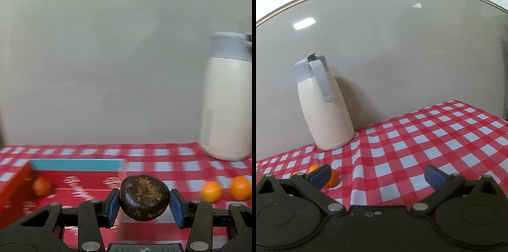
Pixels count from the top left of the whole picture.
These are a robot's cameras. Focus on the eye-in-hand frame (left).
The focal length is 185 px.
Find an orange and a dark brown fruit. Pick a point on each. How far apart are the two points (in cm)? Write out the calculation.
Orange: at (41, 186), depth ≈ 26.1 cm
Dark brown fruit: at (143, 196), depth ≈ 12.6 cm
Difference in the image plane ≈ 16.9 cm
Depth difference = 26.1 - 12.6 = 13.5 cm
Distance = √(difference in the image plane² + depth difference²) = √(16.9² + 13.5²) = 21.6 cm
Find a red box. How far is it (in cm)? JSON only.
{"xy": [11, 202], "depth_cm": 20.5}
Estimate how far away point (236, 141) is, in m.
0.339
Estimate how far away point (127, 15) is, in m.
0.361
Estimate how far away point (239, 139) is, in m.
0.337
